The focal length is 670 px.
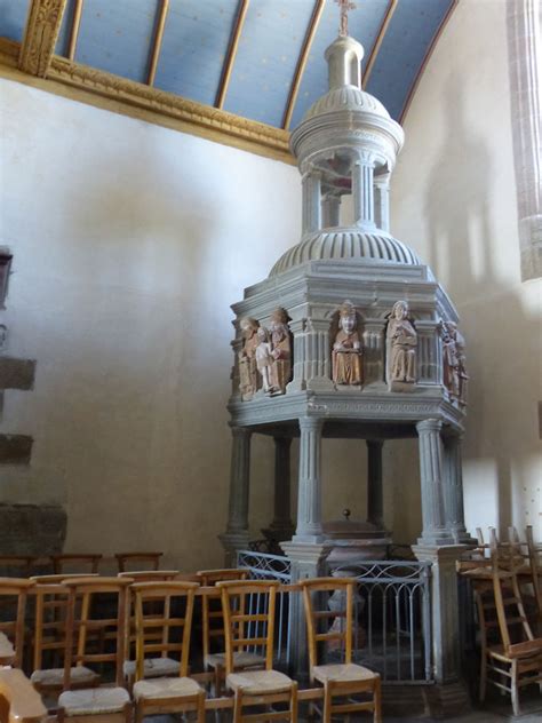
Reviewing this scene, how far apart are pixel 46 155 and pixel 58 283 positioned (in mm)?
1338

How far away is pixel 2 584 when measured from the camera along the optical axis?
342 centimetres

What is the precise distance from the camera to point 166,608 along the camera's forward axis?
12.8ft

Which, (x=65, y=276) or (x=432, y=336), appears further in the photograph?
(x=65, y=276)

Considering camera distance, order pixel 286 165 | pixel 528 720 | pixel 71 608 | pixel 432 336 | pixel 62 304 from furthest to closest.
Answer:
pixel 286 165, pixel 62 304, pixel 432 336, pixel 528 720, pixel 71 608

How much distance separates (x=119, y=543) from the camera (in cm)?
647

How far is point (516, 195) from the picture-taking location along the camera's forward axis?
693 cm

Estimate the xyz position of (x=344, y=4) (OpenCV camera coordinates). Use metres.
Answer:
(0.76, -3.70, 6.95)

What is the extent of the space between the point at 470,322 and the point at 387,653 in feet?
11.7

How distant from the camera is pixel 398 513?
7.90 m

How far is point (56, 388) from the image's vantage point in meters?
6.43

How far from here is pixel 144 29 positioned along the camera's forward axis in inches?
283

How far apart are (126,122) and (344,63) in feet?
7.94

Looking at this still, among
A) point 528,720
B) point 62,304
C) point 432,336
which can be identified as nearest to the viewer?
point 528,720

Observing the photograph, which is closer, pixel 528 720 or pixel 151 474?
pixel 528 720

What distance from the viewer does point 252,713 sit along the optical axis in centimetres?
441

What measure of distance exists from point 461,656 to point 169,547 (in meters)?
2.99

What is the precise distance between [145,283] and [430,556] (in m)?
3.99

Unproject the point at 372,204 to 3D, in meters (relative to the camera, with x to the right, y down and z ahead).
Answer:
(0.94, -1.46, 6.24)

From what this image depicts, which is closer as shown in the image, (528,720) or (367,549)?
(528,720)

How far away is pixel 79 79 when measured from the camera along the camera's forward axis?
7.07 meters

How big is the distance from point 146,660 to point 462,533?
300cm

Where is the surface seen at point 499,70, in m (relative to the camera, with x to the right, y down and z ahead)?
(2.52, -3.21, 7.41)
